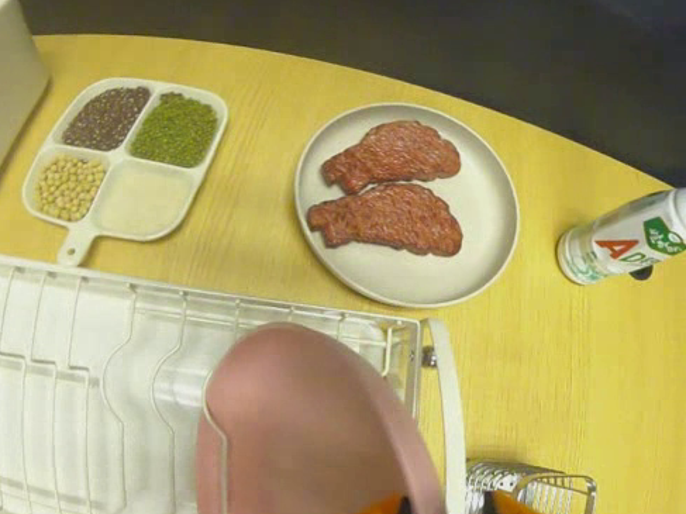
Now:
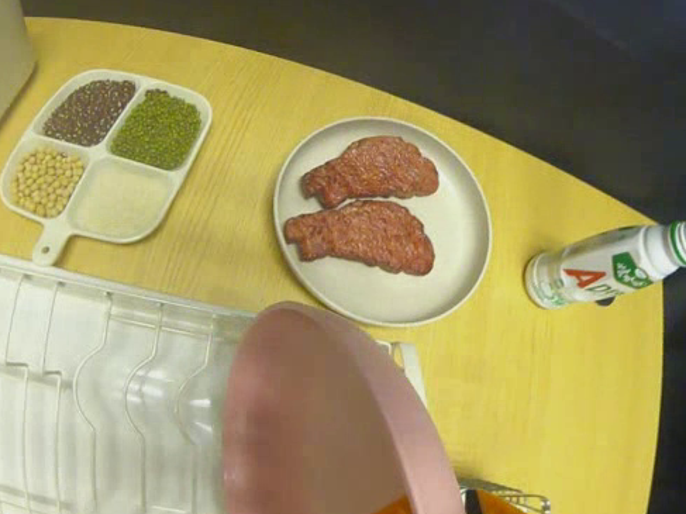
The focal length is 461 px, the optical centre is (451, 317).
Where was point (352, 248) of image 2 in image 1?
[378, 232]
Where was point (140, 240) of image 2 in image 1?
[164, 236]
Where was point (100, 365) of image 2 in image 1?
[127, 359]
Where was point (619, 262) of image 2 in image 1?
[651, 228]
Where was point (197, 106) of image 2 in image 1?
[213, 105]
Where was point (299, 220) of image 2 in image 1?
[321, 207]
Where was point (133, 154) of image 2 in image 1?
[152, 155]
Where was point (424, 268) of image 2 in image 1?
[452, 248]
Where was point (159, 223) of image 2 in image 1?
[183, 219]
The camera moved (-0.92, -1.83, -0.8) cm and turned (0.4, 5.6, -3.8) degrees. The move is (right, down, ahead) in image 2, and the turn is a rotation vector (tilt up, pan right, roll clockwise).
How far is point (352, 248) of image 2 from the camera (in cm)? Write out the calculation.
Same point in image 1: (378, 232)
Lens distortion: too large to triangulate
Depth ≈ 36.8 cm
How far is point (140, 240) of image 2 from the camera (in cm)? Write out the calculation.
Same point in image 1: (164, 236)
Lens distortion: too large to triangulate
Depth ≈ 29.0 cm
